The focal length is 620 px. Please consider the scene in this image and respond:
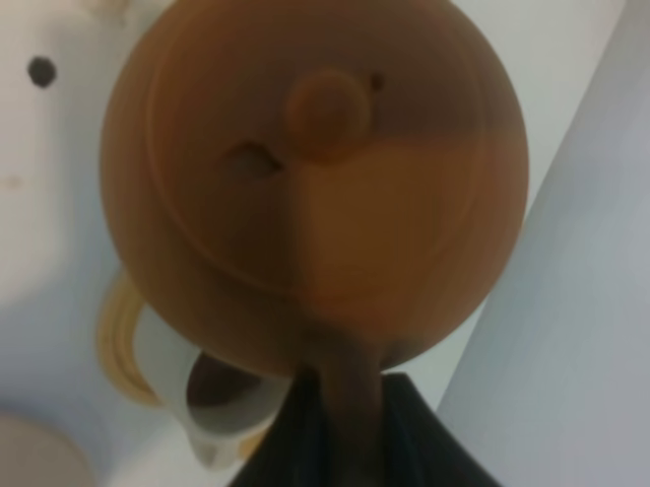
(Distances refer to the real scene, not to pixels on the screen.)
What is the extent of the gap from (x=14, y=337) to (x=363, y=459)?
0.136 metres

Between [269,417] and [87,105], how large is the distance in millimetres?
119

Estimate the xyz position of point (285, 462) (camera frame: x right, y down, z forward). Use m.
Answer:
(-0.006, 0.030, 0.086)

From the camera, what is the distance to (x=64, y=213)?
0.186 meters

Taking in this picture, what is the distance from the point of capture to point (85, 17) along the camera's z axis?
6.64 inches

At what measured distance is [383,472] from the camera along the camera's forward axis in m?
0.100

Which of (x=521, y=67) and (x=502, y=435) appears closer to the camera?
(x=521, y=67)

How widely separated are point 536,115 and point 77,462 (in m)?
0.257

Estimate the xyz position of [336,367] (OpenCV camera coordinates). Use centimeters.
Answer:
(0.2, 2.1, 10.6)

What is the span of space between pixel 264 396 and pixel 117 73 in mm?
120

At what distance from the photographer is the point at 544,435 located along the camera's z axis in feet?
1.301

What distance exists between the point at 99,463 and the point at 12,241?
9.6 cm

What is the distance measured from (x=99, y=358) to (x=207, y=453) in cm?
4.9

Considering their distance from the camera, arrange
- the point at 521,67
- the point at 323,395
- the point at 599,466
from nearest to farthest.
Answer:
the point at 323,395 → the point at 521,67 → the point at 599,466

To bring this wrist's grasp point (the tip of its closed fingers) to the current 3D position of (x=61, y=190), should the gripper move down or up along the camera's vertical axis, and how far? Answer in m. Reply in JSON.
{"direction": "up", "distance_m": 0.046}

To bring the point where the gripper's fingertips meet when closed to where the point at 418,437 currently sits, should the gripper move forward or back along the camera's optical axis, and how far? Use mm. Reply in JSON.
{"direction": "back", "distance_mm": 29}

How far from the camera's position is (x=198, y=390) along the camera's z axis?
0.220 metres

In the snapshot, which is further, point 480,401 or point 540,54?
point 480,401

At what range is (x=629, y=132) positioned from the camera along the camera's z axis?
35.0cm

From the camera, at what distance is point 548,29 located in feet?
0.960

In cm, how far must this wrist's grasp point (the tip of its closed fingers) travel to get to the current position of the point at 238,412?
11.0

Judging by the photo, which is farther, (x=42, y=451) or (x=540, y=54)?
(x=540, y=54)

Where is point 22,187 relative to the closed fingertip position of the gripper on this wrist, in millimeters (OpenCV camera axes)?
(-88, -46, 55)

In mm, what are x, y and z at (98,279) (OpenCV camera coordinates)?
(-74, 11, 201)

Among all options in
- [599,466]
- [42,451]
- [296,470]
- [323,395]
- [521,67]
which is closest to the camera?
[296,470]

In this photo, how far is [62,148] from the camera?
17.8 centimetres

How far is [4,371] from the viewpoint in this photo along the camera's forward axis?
0.633 ft
